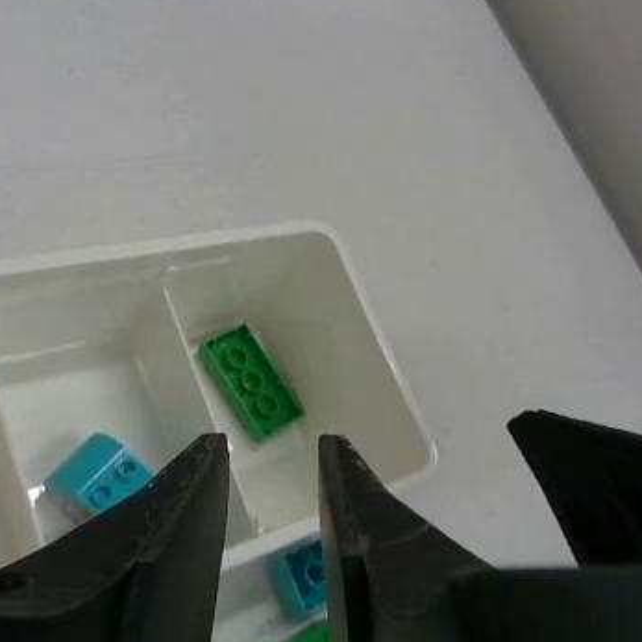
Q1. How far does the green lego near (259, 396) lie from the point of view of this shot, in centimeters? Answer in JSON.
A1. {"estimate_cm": 40.6}

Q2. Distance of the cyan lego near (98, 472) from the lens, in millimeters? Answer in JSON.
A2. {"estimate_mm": 320}

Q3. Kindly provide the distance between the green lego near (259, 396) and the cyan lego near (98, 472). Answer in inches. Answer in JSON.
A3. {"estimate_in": 4.4}

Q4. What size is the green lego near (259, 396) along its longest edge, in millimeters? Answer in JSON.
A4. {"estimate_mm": 63}

